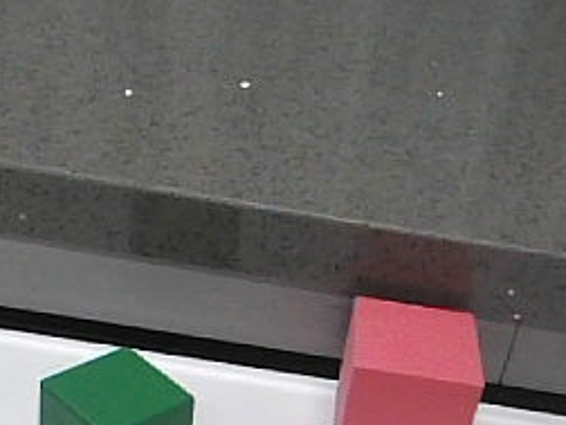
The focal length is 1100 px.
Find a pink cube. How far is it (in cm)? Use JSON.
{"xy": [409, 383], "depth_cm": 48.7}
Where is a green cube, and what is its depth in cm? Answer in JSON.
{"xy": [115, 421], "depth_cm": 45.0}
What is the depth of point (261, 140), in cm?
58.7
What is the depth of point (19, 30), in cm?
67.1
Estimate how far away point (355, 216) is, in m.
0.529
